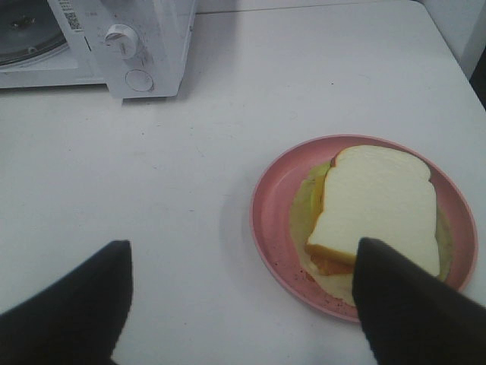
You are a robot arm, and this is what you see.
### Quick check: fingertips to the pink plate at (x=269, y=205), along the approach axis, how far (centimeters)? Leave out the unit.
26.6

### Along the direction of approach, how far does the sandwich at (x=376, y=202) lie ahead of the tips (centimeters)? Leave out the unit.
21.3

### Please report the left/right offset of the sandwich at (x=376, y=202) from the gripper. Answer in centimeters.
right by 12.7

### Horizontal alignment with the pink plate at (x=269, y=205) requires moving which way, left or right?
right

